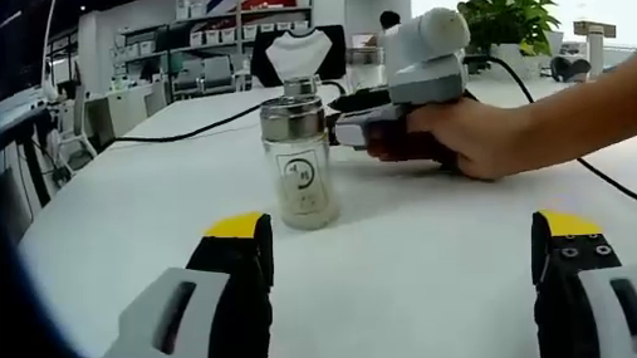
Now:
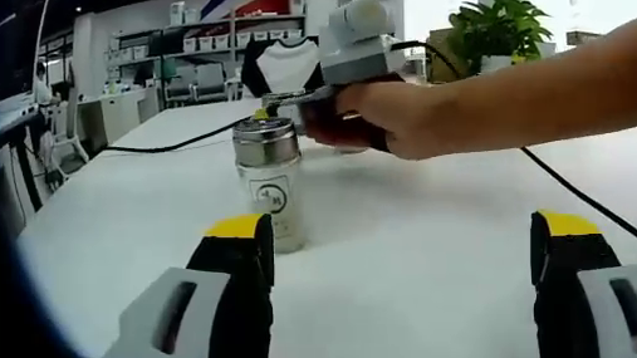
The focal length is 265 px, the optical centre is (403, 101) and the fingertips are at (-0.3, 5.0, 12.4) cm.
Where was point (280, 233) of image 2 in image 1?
[307, 208]
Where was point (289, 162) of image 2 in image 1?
[316, 137]
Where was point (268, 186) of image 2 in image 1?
[296, 161]
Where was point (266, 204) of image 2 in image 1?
[294, 179]
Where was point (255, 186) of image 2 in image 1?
[283, 161]
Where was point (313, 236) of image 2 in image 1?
[339, 213]
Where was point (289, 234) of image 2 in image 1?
[316, 209]
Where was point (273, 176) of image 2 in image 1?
[301, 151]
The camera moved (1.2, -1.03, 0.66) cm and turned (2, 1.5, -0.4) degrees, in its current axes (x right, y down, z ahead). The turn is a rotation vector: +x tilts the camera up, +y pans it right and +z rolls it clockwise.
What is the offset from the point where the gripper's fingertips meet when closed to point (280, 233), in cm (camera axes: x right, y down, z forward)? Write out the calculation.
Same point in image 1: (307, 208)
Lens distortion: too large to triangulate
Depth by eye ≈ 14.5 cm
Right of the camera ≈ -8.1 cm
Down from the camera ≈ 8.6 cm
From the fingertips = (right, down, depth) − fingertips = (-8.1, 8.6, 14.5) − (-0.3, 5.0, 12.4) = (-7.8, 3.6, 2.1) cm
Is that point where the fingertips would close? no
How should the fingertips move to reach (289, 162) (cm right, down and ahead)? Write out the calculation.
Same point in image 1: (316, 137)
Lens distortion: too large to triangulate
Depth by eye ≈ 15.0 cm
Right of the camera ≈ -7.1 cm
Down from the camera ≈ 3.8 cm
From the fingertips = (right, down, depth) − fingertips = (-7.1, 3.8, 15.0) − (-0.3, 5.0, 12.4) = (-6.8, -1.2, 2.6) cm
Is that point where the fingertips would close? no
